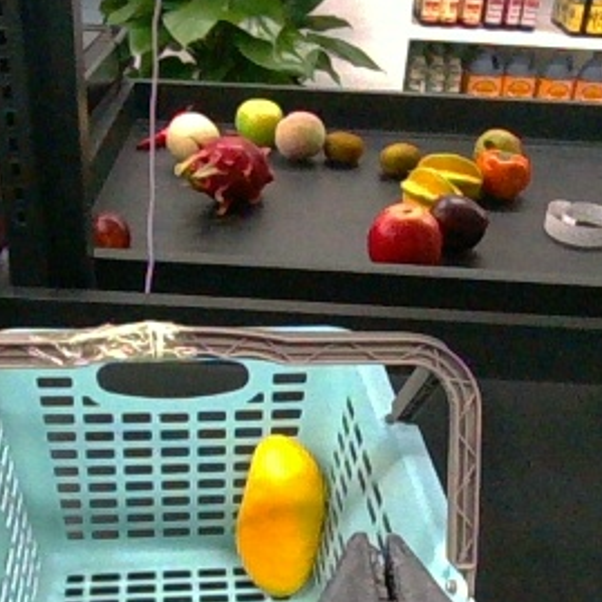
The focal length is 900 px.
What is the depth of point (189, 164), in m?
1.30
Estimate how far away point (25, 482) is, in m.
0.67
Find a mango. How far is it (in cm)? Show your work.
Pixel: (283, 511)
Opposite edges: (264, 591), (299, 443)
Apparent span = sqrt((299 - 264)^2 + (591 - 443)^2) = 152 px
True span: about 11.9 cm
Depth = focal length * true span / apparent span = 900 * 11.9 / 152 = 70.5 cm
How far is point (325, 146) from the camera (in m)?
1.58
